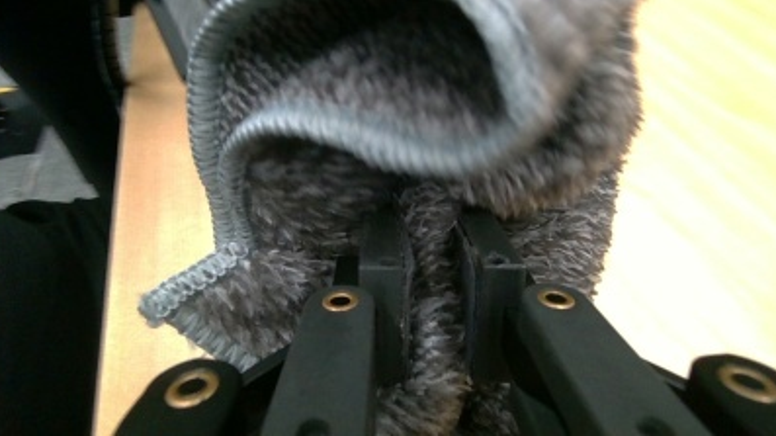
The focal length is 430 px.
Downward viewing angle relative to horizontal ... 56 deg
